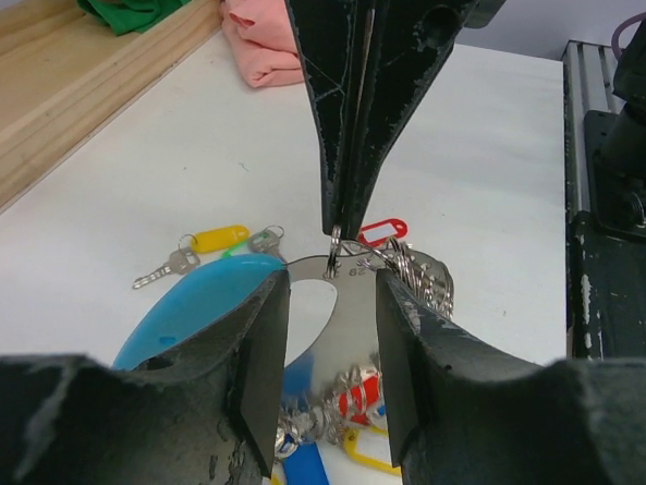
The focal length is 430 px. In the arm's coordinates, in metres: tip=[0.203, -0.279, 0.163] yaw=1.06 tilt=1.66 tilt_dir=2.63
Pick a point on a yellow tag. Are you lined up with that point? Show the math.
Yellow tag: pixel (366, 446)
Spot straight below the gripper: (331, 277)
Error right in the picture ≈ 0.016 m
Error up in the picture ≈ -0.010 m
Picture right, in the arm's axes = (cos(yaw), sin(yaw)) = (cos(1.06), sin(1.06)) = (0.489, 0.872)
Picture up, in the arm's axes = (-sin(yaw), cos(yaw)) = (-0.872, 0.489)
Move = error right × picture right + error up × picture up = 0.016 × (0.489, 0.872) + (-0.010) × (-0.872, 0.489) = (0.017, 0.009) m
Target = tip + move = (0.203, -0.279) + (0.017, 0.009) = (0.220, -0.270) m
Distance to move = √(0.017² + 0.009²) = 0.019 m
Lined up (within 0.02 m)? 0.019 < 0.02, so yes
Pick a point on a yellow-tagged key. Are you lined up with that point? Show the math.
Yellow-tagged key: pixel (214, 240)
Spot straight below the gripper: (331, 277)
Error right in the picture ≈ -0.102 m
Error up in the picture ≈ 0.148 m
Picture right, in the arm's axes = (cos(yaw), sin(yaw)) = (cos(1.06), sin(1.06)) = (0.489, 0.872)
Picture up, in the arm's axes = (-sin(yaw), cos(yaw)) = (-0.872, 0.489)
Move = error right × picture right + error up × picture up = -0.102 × (0.489, 0.872) + 0.148 × (-0.872, 0.489) = (-0.179, -0.017) m
Target = tip + move = (0.203, -0.279) + (-0.179, -0.017) = (0.024, -0.296) m
Distance to move = √((-0.179)² + (-0.017)²) = 0.180 m
Lined up (within 0.02 m)? 0.180 ≥ 0.02, so no
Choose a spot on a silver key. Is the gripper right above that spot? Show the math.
Silver key: pixel (184, 261)
Spot straight below the gripper: (331, 277)
Error right in the picture ≈ -0.123 m
Error up in the picture ≈ 0.127 m
Picture right, in the arm's axes = (cos(yaw), sin(yaw)) = (cos(1.06), sin(1.06)) = (0.489, 0.872)
Picture up, in the arm's axes = (-sin(yaw), cos(yaw)) = (-0.872, 0.489)
Move = error right × picture right + error up × picture up = -0.123 × (0.489, 0.872) + 0.127 × (-0.872, 0.489) = (-0.171, -0.045) m
Target = tip + move = (0.203, -0.279) + (-0.171, -0.045) = (0.032, -0.324) m
Distance to move = √((-0.171)² + (-0.045)²) = 0.177 m
Lined up (within 0.02 m)? 0.177 ≥ 0.02, so no
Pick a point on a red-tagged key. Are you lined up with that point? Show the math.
Red-tagged key: pixel (373, 234)
Spot straight below the gripper: (331, 277)
Error right in the picture ≈ 0.030 m
Error up in the picture ≈ 0.157 m
Picture right, in the arm's axes = (cos(yaw), sin(yaw)) = (cos(1.06), sin(1.06)) = (0.489, 0.872)
Picture up, in the arm's axes = (-sin(yaw), cos(yaw)) = (-0.872, 0.489)
Move = error right × picture right + error up × picture up = 0.030 × (0.489, 0.872) + 0.157 × (-0.872, 0.489) = (-0.122, 0.103) m
Target = tip + move = (0.203, -0.279) + (-0.122, 0.103) = (0.081, -0.176) m
Distance to move = √((-0.122)² + 0.103²) = 0.160 m
Lined up (within 0.02 m)? 0.160 ≥ 0.02, so no
